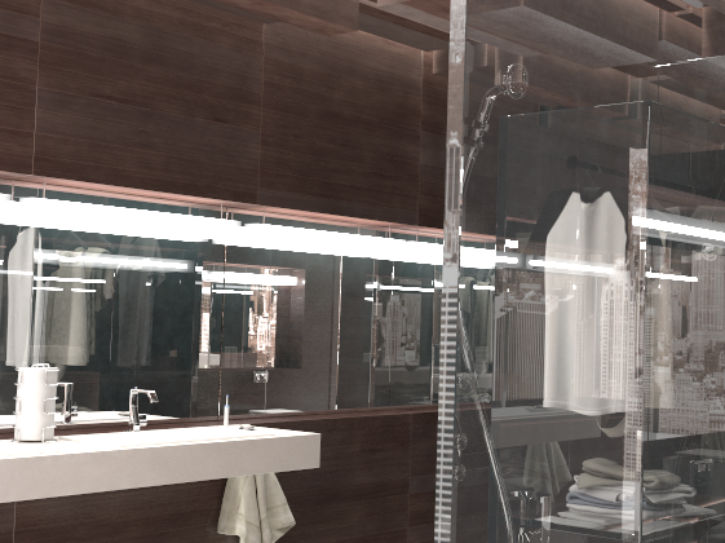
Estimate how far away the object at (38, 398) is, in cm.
392.7
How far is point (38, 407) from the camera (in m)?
3.857
